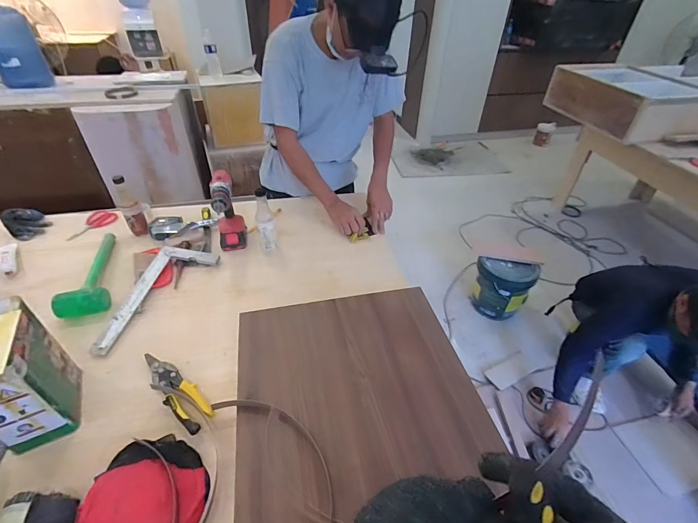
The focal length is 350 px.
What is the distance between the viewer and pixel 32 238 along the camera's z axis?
1054mm

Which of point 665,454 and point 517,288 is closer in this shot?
point 665,454

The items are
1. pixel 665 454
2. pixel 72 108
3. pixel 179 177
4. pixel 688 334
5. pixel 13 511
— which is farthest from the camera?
pixel 179 177

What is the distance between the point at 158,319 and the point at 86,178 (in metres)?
1.715

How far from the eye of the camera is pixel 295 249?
1037 millimetres

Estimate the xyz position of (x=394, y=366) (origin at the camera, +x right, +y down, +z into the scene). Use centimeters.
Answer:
(9.6, 22.1, 73.7)

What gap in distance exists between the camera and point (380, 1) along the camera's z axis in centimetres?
84.6

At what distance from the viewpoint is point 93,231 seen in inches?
43.26

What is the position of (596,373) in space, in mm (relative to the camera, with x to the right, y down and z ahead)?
(947, 429, 1340)

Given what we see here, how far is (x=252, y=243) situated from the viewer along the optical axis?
1067mm

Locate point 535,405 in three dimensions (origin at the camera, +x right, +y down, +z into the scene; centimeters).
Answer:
(77.2, 59.9, 145.1)

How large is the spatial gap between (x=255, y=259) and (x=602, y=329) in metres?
1.258

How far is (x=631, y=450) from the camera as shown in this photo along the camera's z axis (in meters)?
1.290

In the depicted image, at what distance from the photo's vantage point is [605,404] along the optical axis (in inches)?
57.48

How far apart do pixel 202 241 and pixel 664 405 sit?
5.927ft

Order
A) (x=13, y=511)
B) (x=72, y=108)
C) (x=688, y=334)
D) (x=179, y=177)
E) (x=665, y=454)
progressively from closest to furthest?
(x=13, y=511)
(x=688, y=334)
(x=665, y=454)
(x=72, y=108)
(x=179, y=177)

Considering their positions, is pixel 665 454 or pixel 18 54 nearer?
pixel 665 454

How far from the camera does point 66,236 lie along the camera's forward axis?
107.6 centimetres

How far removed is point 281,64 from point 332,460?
3.224ft

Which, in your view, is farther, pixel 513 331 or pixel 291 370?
pixel 513 331

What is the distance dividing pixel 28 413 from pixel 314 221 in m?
0.803

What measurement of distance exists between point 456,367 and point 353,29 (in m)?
0.835

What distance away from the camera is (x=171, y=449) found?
60.6 cm
